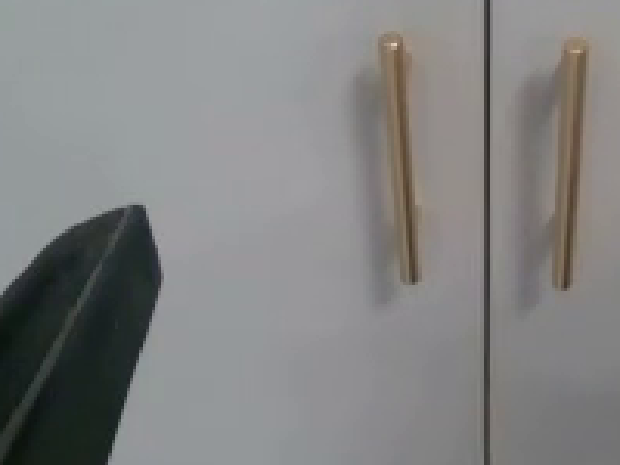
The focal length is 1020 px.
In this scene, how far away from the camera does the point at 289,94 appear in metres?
0.468

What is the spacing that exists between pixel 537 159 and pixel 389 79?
8.3 centimetres

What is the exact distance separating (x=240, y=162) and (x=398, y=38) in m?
0.107

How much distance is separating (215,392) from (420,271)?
16.6cm

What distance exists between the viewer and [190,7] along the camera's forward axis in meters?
0.446

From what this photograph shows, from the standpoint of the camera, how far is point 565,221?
473 mm

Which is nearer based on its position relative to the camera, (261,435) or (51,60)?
(51,60)

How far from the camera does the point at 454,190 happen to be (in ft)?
1.596

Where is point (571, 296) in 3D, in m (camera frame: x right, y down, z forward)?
(0.138, 0.033, 0.522)

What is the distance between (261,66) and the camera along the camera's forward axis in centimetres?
46.0

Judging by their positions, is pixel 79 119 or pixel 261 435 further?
pixel 261 435

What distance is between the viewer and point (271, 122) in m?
0.479

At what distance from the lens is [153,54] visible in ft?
1.528

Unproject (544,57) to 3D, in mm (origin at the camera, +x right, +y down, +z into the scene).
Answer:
(101, -75, 430)

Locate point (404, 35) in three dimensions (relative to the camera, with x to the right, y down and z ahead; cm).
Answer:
(4.2, -8.4, 43.6)

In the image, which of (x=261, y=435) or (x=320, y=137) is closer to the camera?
(x=320, y=137)

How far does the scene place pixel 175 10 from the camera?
0.449 m

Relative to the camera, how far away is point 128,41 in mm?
464

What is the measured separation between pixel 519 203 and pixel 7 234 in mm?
267

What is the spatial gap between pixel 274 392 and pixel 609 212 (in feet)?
0.770

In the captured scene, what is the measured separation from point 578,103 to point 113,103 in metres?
0.212
